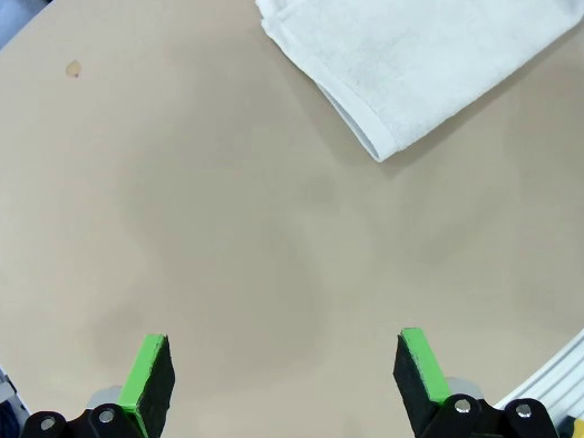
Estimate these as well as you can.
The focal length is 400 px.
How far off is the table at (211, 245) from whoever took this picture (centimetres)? 33.0 centimetres
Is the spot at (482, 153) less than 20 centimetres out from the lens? no
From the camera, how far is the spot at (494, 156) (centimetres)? 32.4 centimetres
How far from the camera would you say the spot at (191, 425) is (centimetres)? 32.8 centimetres
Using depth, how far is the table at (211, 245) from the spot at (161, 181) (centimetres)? 7.0 centimetres
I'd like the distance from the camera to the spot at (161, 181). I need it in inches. 13.1 inches
